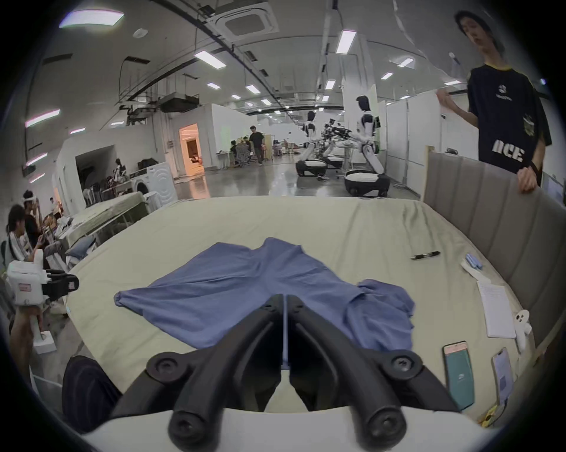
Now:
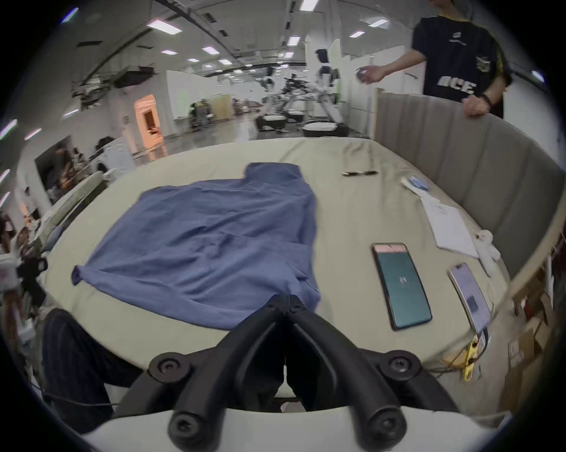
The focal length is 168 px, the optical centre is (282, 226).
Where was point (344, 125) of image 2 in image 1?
[385, 176]
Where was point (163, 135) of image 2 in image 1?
[205, 166]
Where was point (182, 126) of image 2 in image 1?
[223, 160]
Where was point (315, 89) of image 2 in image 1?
[358, 139]
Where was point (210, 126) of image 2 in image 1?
[249, 164]
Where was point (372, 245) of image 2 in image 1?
[443, 348]
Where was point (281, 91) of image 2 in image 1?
[322, 137]
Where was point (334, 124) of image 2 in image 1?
[376, 175]
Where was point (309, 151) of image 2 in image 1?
[370, 219]
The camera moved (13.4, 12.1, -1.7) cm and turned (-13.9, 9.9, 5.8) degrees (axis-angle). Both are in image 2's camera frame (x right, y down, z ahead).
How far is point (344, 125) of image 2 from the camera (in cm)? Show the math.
In image 1: (385, 176)
Lens distortion: too large to triangulate
Estimated depth ≈ 213.1 cm
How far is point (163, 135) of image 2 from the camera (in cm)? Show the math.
In image 1: (205, 166)
Lens distortion: too large to triangulate
Estimated depth ≈ 528.0 cm
